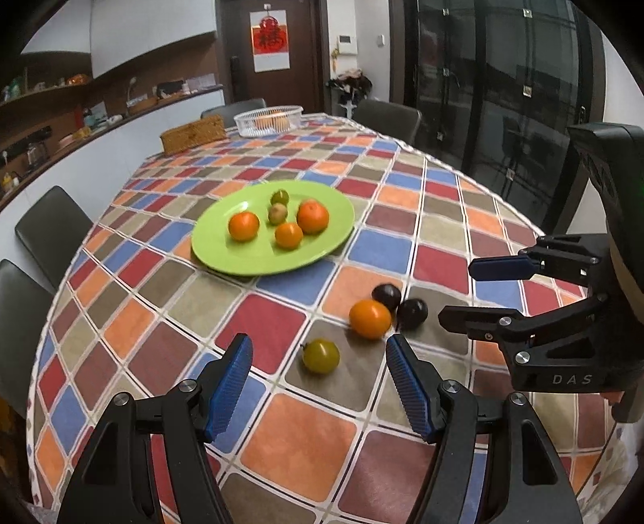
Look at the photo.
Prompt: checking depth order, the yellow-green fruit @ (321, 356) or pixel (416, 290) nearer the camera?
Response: the yellow-green fruit @ (321, 356)

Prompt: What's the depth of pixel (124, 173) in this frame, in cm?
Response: roughly 133.4 centimetres

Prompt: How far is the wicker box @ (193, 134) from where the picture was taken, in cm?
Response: roughly 73.5 centimetres

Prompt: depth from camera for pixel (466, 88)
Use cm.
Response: roughly 99.4 centimetres

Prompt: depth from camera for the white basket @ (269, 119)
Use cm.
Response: roughly 68.7 centimetres

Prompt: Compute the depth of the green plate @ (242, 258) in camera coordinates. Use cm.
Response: roughly 27.3 centimetres

